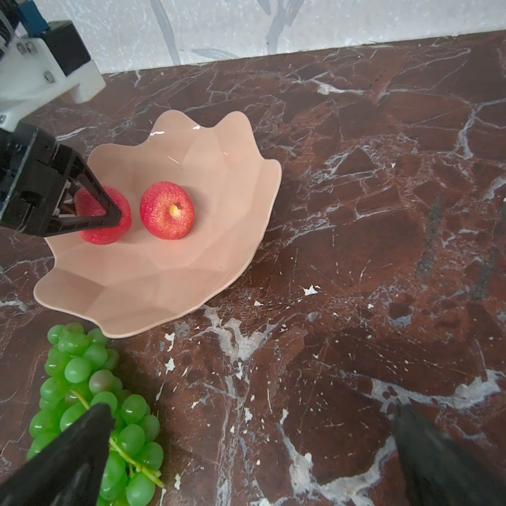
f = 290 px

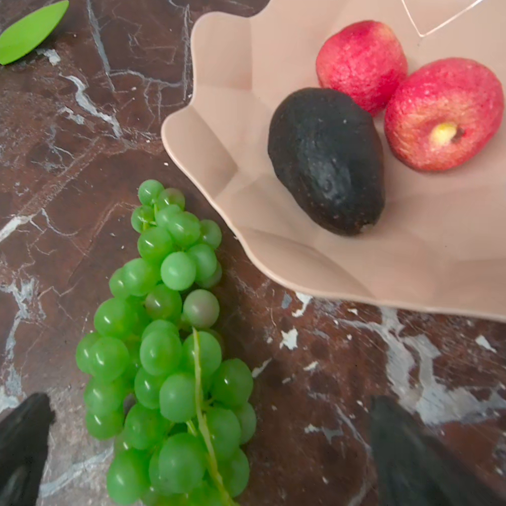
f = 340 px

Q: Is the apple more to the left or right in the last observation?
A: right
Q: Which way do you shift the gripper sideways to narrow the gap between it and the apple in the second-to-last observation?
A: left
